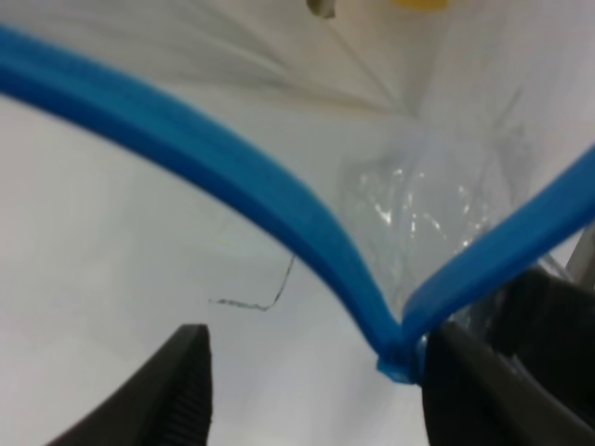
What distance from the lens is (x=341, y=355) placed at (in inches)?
10.43

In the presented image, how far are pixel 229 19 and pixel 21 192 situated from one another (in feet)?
0.267

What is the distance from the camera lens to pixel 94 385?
0.583ft

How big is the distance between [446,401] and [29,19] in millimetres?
131

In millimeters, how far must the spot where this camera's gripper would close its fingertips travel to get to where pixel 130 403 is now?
47

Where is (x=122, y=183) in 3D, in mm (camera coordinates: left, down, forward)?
(53, -13, 168)

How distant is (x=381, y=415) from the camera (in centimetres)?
30.5

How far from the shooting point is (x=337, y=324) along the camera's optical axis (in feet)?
0.843

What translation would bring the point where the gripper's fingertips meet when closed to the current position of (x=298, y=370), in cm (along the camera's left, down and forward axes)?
(0.5, 3.2, 12.2)

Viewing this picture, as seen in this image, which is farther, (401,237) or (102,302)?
(401,237)

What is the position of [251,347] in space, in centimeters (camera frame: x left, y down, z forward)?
(2.0, 4.8, 22.2)

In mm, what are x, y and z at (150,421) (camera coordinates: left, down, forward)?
(22, 28, 83)

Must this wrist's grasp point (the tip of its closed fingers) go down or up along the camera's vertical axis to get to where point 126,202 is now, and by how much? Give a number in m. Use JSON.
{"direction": "up", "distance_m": 0.037}

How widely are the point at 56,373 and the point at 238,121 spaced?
0.097 meters

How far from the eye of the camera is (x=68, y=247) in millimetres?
161

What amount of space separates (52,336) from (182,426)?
0.084 meters

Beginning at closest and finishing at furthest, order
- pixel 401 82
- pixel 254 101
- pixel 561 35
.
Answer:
pixel 254 101
pixel 401 82
pixel 561 35

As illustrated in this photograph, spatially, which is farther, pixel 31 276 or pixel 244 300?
pixel 244 300

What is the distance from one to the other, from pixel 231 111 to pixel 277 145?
0.079ft

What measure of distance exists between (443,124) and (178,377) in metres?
0.218

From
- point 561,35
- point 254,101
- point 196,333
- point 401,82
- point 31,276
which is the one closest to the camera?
point 196,333

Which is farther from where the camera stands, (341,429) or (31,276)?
(341,429)

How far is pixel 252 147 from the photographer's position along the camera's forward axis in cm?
19.9

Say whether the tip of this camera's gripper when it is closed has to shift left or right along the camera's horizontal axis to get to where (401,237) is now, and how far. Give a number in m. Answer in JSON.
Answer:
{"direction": "right", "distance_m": 0.044}

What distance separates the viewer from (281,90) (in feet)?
0.661

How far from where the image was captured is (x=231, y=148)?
0.632 ft

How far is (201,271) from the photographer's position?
19.6cm
